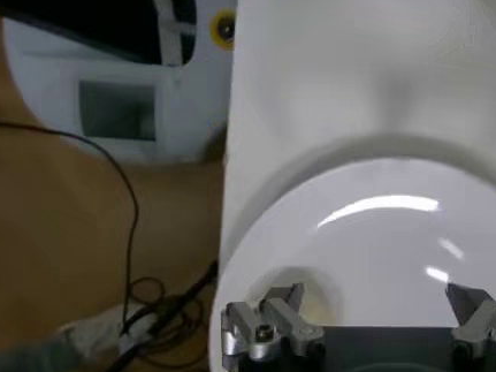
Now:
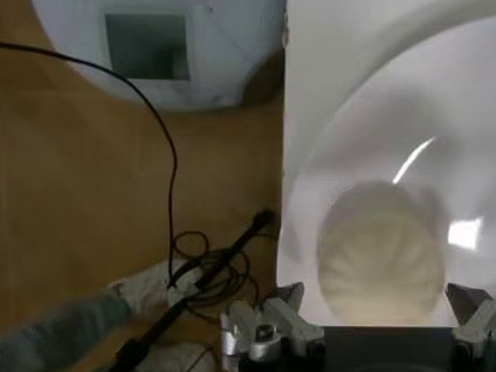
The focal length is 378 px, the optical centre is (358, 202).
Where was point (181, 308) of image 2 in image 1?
[132, 354]
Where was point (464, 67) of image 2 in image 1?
[347, 188]
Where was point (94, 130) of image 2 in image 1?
[57, 178]
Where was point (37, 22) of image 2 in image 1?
[9, 77]
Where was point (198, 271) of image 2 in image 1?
[152, 317]
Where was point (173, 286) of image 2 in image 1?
[125, 332]
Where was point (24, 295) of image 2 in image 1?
out of view
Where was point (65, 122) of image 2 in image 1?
[27, 169]
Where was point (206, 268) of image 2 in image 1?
[160, 315]
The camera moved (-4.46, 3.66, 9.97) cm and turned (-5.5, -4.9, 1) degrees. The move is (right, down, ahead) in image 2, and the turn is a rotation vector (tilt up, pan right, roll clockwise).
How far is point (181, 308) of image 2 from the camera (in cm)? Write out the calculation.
Same point in image 1: (132, 354)
Lens distortion: small
Corrected for the turn = (132, 354) rotated by (5.5, 4.9, -1) degrees = (182, 311)
Disparity in y = 311 - 308 = 3 px, too small to triangulate
Depth ~ 73.2 cm
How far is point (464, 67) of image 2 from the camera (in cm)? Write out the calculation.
Same point in image 1: (347, 188)
Lens distortion: small
Corrected for the turn = (347, 188) rotated by (5.5, 4.9, -1) degrees = (379, 151)
Disparity in x = 379 - 464 = -85 px
Pixels from centre = 379 - 358 = 21 px
Depth = (focal length * move right - pixels from centre * move ahead) / disparity = (378 * (-4.46) - 21 * 9.97) / (-85) = (-1685.88 - 209.37) / (-85) = -1895.25 / (-85) = 22.3 cm
